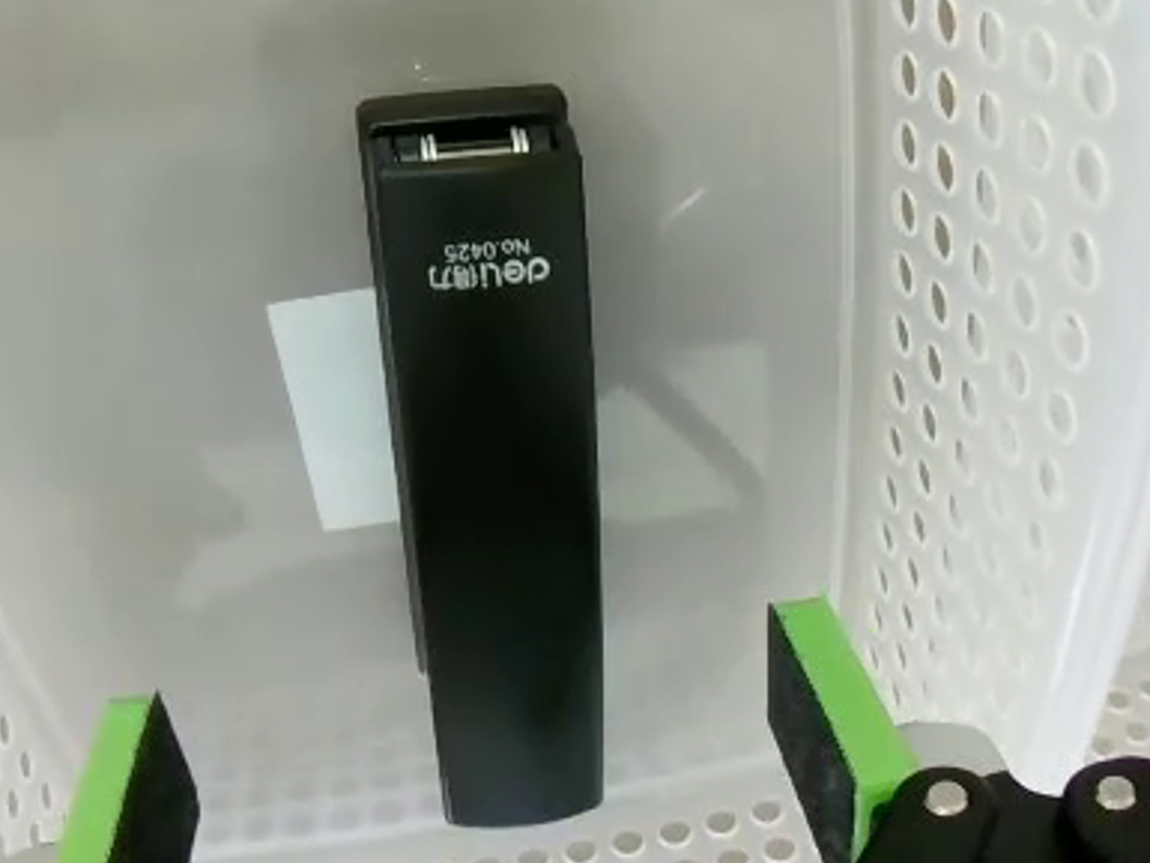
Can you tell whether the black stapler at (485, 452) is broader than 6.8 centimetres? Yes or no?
no
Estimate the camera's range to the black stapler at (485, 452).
roughly 152 millimetres
